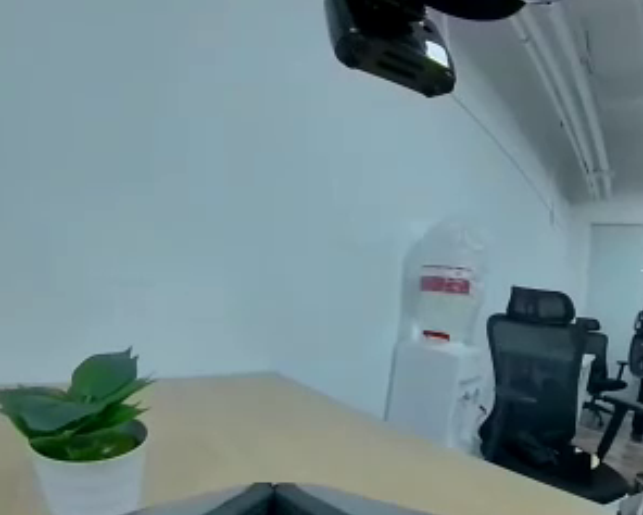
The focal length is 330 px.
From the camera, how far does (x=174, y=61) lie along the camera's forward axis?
742mm

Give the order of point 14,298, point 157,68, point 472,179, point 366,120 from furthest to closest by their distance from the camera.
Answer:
1. point 472,179
2. point 366,120
3. point 157,68
4. point 14,298

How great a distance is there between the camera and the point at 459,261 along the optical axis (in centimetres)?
123.2

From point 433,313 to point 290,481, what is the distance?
1028 mm

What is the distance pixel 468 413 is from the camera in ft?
3.867

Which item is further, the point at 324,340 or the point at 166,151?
the point at 324,340

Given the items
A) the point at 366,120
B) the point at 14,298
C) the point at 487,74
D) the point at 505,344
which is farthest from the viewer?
the point at 487,74

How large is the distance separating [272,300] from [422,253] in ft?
2.283

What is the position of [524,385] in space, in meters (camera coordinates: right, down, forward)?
(0.921, 0.525, 1.303)

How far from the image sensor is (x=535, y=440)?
1.103 metres

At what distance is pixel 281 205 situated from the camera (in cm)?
94.1

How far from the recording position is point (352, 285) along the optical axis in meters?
1.138

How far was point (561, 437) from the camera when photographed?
1177 mm

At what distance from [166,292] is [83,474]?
0.579m

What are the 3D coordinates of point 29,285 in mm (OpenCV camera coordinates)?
(-579, 31, 505)

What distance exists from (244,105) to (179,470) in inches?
34.48

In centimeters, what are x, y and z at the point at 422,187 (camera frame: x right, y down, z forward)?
(43.8, -30.7, 145.2)

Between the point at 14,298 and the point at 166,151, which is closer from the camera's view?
the point at 14,298

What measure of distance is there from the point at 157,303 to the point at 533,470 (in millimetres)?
1355

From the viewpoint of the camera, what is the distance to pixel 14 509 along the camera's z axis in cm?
16.8

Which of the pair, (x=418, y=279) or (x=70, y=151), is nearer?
(x=70, y=151)

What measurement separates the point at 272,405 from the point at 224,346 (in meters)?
0.255

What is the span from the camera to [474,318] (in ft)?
4.094
